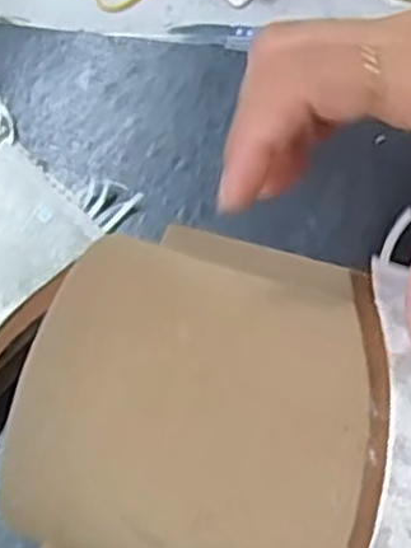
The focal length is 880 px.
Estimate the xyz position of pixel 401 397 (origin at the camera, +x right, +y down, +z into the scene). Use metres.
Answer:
(0.054, 0.033, 0.245)

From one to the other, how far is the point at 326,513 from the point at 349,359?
0.041 m

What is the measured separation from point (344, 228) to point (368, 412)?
0.152 meters

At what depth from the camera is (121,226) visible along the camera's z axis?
38.9cm

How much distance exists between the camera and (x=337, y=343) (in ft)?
0.834

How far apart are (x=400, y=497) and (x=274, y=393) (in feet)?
0.138

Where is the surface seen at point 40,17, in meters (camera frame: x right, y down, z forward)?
(-0.085, -0.132, 0.440)

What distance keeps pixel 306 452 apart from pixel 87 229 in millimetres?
175

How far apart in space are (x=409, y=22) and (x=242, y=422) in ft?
0.393

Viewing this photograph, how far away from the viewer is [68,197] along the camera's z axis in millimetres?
390

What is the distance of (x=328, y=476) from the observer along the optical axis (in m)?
0.240

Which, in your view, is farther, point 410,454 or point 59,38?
point 59,38

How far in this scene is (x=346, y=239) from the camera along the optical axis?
38.4cm

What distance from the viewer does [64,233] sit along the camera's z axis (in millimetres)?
378

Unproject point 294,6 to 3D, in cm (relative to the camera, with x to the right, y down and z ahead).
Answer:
(4.5, -13.5, 43.2)

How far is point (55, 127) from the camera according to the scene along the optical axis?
403mm

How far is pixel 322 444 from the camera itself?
0.242 m

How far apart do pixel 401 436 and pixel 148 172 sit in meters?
0.196

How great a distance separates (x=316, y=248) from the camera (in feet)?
1.264
